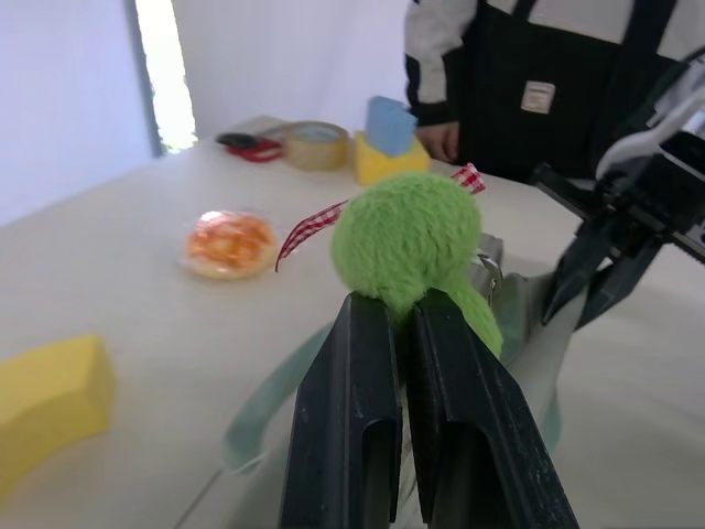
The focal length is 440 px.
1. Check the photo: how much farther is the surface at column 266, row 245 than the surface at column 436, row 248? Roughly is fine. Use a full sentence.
The depth of the surface at column 266, row 245 minus the depth of the surface at column 436, row 248 comes out to 0.35 metres.
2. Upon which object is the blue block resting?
A yellow block
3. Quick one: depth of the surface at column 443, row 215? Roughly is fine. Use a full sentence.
The depth of the surface at column 443, row 215 is 0.09 metres.
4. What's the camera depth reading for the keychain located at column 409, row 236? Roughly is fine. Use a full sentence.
In this image, the depth of the keychain located at column 409, row 236 is roughly 0.09 metres.
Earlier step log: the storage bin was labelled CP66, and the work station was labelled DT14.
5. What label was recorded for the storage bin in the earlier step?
The storage bin was labelled CP66.
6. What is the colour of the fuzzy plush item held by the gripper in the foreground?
Lime green
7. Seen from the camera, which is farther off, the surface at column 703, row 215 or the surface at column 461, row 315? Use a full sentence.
Between the surface at column 703, row 215 and the surface at column 461, row 315, the greater distance from the camera belongs to the surface at column 703, row 215.
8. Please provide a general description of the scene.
A dark gripper in the foreground holds a fuzzy plush item above a pale table, while a second robotic gripper is visible on the right. Several objects, including yellow blocks, a roll of tape and a round packaged item, rest on the table. A person in a black and light-coloured top stands behind it.
